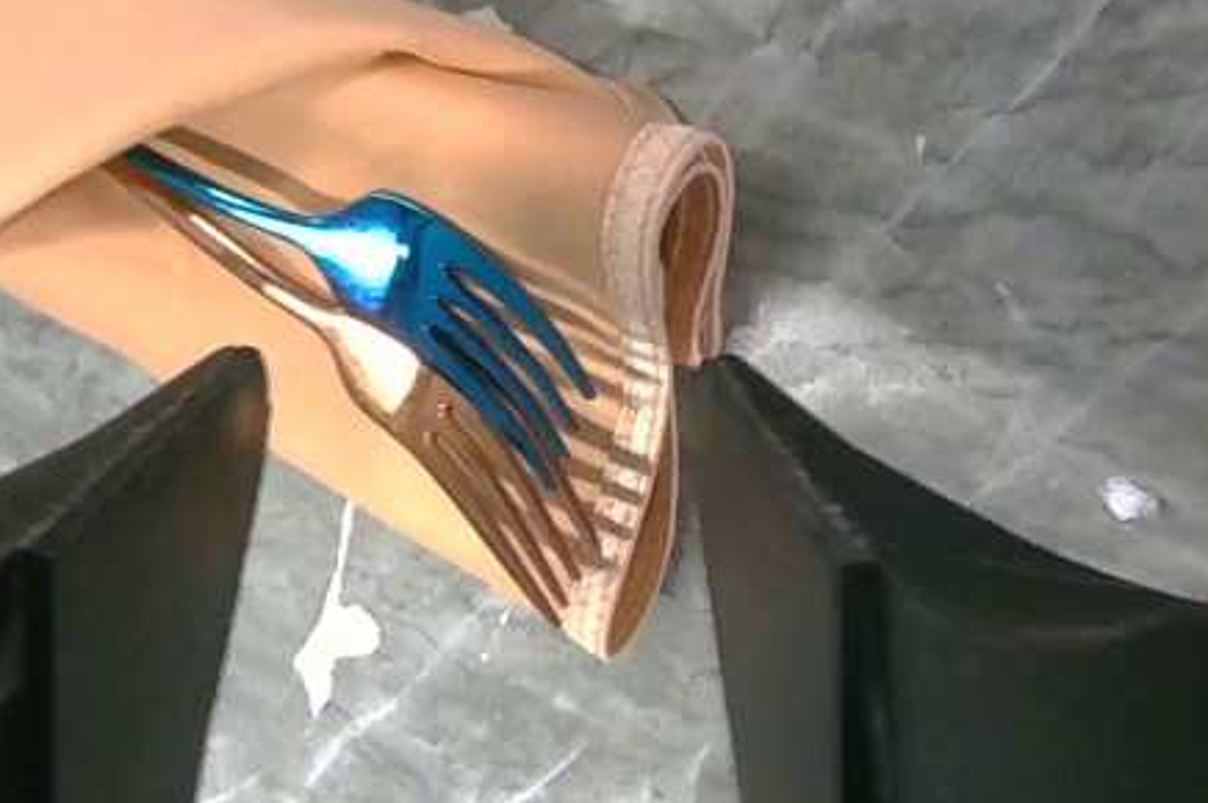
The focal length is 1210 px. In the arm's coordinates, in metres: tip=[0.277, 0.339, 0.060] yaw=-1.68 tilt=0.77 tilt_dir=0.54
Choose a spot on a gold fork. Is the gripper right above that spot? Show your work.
Gold fork: at (411, 400)
Going straight down, the gripper lands at: (575, 316)
Offset right in the image ~ -0.029 m
Offset up in the image ~ -0.019 m
Image right, in the arm's axes = (cos(yaw), sin(yaw)) = (cos(-1.68), sin(-1.68)) = (-0.109, -0.994)
Image up, in the arm's axes = (-sin(yaw), cos(yaw)) = (0.994, -0.109)
Move = offset right * image right + offset up * image up = -0.029 * (-0.109, -0.994) + (-0.019) * (0.994, -0.109) = (-0.016, 0.031) m
New position = tip + move = (0.277, 0.339) + (-0.016, 0.031) = (0.261, 0.370) m
Distance to move = sqrt((-0.016)**2 + 0.031**2) = 0.035 m
Lined up (within 0.02 m)? 0.035 >= 0.02, so no
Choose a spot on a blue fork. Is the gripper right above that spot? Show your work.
Blue fork: at (419, 281)
Going straight down, the gripper lands at: (575, 316)
Offset right in the image ~ -0.025 m
Offset up in the image ~ 0.002 m
Image right, in the arm's axes = (cos(yaw), sin(yaw)) = (cos(-1.68), sin(-1.68)) = (-0.109, -0.994)
Image up, in the arm's axes = (-sin(yaw), cos(yaw)) = (0.994, -0.109)
Move = offset right * image right + offset up * image up = -0.025 * (-0.109, -0.994) + 0.002 * (0.994, -0.109) = (0.005, 0.025) m
New position = tip + move = (0.277, 0.339) + (0.005, 0.025) = (0.282, 0.364) m
Distance to move = sqrt(0.005**2 + 0.025**2) = 0.025 m
Lined up (within 0.02 m)? 0.025 >= 0.02, so no
